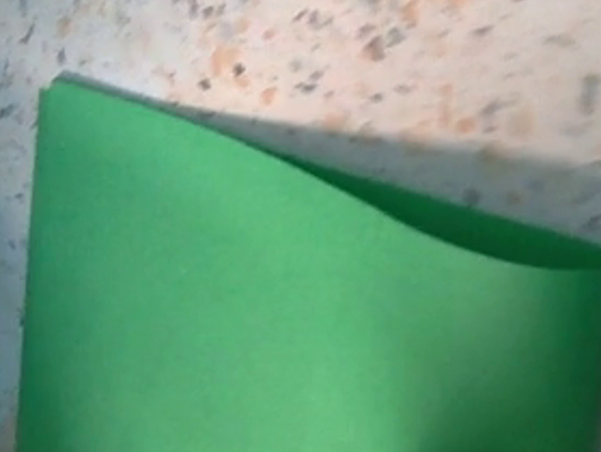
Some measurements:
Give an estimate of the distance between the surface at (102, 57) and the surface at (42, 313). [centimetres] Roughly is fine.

4

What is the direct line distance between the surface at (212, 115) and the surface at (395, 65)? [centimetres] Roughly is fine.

3

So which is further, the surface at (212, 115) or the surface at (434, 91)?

surface at (212, 115)

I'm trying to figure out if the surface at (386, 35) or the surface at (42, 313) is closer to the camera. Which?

surface at (386, 35)

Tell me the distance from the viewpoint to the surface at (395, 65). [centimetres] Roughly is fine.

9

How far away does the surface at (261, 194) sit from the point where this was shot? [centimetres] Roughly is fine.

10

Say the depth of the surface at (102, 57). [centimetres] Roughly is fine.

12

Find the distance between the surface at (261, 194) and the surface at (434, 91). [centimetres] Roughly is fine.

3

